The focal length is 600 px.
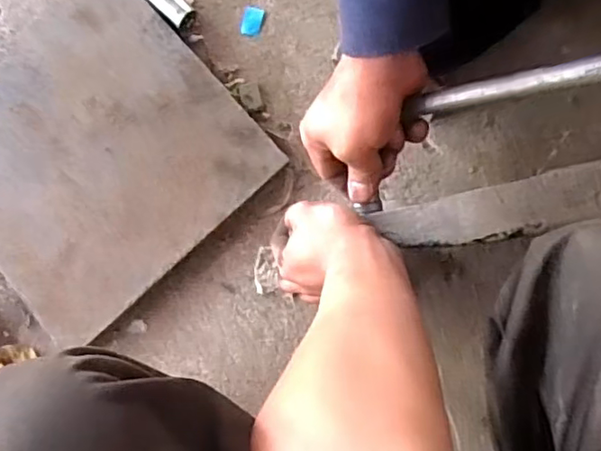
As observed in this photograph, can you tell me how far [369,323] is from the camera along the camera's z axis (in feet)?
1.03

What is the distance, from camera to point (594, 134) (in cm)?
60.6

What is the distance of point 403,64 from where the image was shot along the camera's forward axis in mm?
444

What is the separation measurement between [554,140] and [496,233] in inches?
8.65

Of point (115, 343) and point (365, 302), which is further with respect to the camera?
point (115, 343)

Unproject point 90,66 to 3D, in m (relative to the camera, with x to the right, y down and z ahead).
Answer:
(-0.219, -0.166, 0.609)

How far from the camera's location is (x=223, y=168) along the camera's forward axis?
0.59 metres

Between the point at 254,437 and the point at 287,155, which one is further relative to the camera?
the point at 287,155

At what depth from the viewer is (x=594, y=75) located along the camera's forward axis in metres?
0.38

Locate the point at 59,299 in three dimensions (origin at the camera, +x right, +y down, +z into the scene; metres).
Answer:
(-0.247, 0.075, 0.583)

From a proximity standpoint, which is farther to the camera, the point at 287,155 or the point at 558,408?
the point at 287,155

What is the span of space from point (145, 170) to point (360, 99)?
10.10 inches

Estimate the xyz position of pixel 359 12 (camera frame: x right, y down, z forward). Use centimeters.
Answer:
(3.7, -13.9, 41.1)

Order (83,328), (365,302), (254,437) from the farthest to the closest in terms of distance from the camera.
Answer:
(83,328)
(365,302)
(254,437)

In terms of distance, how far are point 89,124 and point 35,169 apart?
7.3cm

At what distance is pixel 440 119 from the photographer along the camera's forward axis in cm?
61.2

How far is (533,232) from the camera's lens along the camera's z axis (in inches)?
16.77

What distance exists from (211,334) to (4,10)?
16.90 inches

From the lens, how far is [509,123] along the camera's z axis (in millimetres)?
609

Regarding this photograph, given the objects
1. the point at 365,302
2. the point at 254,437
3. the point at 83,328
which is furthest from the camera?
the point at 83,328

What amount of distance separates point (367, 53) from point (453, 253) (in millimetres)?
242

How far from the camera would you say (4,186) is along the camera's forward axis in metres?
0.60

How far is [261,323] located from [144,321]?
4.75 inches
